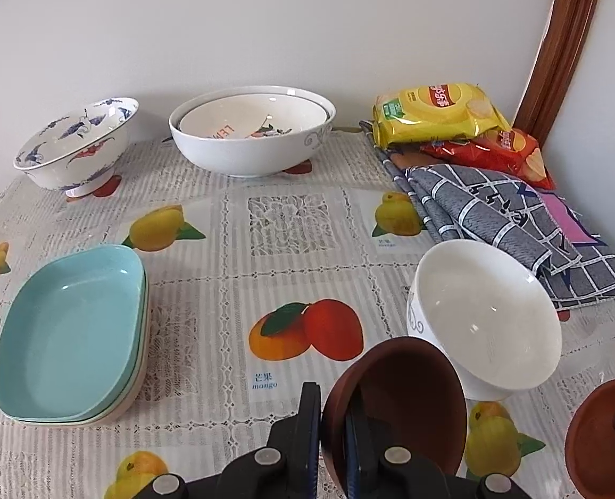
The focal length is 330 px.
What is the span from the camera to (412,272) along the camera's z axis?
285 mm

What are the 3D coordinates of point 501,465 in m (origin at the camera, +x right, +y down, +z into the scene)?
(0.138, 0.146, 0.162)

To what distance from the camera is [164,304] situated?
0.799 feet

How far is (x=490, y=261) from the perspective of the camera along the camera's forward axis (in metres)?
0.231

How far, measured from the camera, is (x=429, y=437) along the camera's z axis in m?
0.113

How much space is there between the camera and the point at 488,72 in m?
0.476

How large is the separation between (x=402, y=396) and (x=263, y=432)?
0.105 meters

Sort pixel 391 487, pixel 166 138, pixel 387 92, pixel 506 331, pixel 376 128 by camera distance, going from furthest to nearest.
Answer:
pixel 387 92
pixel 166 138
pixel 376 128
pixel 506 331
pixel 391 487

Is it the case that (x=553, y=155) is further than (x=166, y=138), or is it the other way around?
(x=553, y=155)

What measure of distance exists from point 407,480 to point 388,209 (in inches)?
12.12

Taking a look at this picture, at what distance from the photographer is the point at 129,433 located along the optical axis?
169 mm

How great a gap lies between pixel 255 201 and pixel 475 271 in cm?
21.7

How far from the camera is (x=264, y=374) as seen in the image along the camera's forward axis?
0.686 feet

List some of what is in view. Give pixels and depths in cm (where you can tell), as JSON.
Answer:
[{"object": "blue-and-red patterned bowl", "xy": [76, 140], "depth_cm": 38.2}, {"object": "small brown bowl", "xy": [404, 408], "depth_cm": 11.9}, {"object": "plain white bowl", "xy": [483, 323], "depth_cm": 23.3}, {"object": "fruit-print tablecloth", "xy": [281, 259], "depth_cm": 28.4}, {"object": "folded grey checked cloth", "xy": [510, 227], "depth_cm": 24.0}, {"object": "large white bowl", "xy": [252, 132]}]

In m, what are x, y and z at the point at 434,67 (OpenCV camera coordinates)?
(0.205, -0.323, 0.467)

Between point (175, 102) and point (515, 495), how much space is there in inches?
21.37

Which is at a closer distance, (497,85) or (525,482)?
(525,482)

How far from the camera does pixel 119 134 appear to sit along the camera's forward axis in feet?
1.046
